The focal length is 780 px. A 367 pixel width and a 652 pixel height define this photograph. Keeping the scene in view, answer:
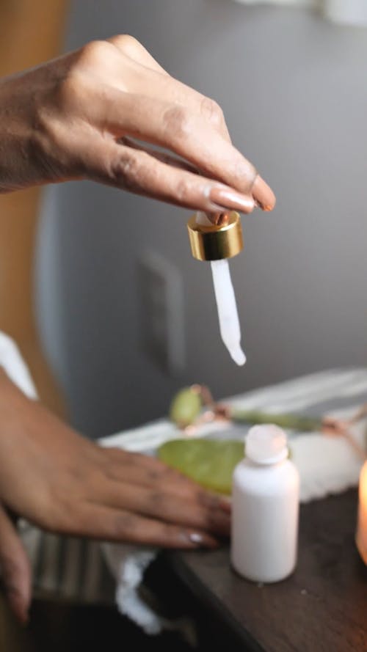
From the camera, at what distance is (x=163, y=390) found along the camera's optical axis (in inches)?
56.1

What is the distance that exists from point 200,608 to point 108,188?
90cm

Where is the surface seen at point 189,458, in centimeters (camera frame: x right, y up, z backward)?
(1, -12, -71)

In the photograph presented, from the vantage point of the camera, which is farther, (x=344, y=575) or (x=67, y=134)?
(x=344, y=575)

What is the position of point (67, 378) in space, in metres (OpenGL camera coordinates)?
(-0.25, -0.11, -1.68)

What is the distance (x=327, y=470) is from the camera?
68 cm

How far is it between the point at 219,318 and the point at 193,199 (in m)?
0.10

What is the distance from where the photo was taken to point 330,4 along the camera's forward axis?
31.9 inches

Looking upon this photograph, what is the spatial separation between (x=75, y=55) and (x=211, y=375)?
2.93ft

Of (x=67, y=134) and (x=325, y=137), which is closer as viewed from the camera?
(x=67, y=134)

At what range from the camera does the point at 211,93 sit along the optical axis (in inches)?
34.9

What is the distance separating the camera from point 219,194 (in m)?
0.39

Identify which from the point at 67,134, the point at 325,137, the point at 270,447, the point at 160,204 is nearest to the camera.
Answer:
the point at 67,134

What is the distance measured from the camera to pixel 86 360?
1613 millimetres

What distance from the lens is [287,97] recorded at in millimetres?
937

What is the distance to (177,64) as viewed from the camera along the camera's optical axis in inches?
37.6

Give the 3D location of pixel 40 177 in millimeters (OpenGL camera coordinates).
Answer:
(-74, 77, -403)

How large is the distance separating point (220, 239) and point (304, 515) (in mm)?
301

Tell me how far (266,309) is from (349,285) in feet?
0.47

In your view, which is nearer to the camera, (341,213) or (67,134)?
(67,134)

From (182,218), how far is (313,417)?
20.1 inches

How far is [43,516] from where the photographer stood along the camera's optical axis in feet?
2.14

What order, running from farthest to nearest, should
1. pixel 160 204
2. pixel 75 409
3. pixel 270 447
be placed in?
1. pixel 75 409
2. pixel 160 204
3. pixel 270 447
